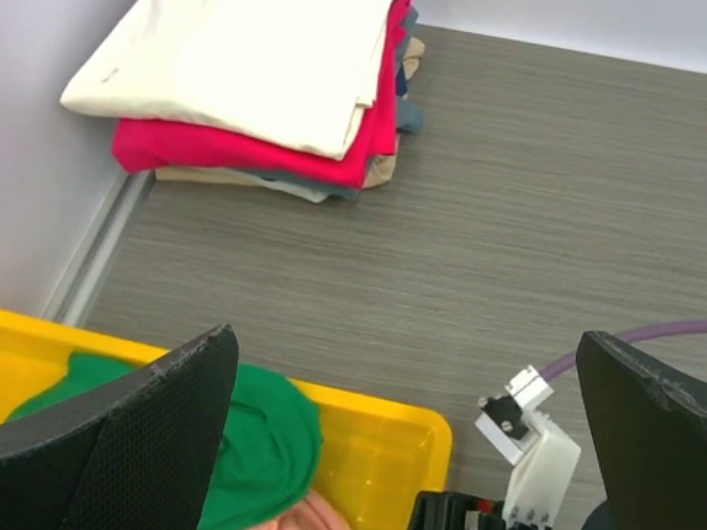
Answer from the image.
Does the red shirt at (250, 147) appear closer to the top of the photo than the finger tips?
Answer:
yes
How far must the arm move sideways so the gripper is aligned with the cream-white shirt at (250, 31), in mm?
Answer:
136 to the left
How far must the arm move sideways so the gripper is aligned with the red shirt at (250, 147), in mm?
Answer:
128 to the left
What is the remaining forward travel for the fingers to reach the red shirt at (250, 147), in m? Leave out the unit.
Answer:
0.272
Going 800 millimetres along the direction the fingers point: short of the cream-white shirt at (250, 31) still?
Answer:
no
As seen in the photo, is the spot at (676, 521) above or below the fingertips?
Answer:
below
